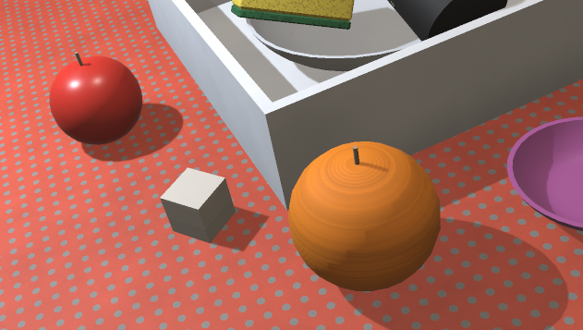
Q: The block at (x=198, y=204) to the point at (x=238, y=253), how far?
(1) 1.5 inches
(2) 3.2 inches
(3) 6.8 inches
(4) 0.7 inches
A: 1
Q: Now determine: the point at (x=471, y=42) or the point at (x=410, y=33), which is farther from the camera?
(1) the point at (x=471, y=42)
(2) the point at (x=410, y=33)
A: 2
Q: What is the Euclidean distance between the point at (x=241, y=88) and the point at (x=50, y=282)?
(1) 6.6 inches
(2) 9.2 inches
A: 1
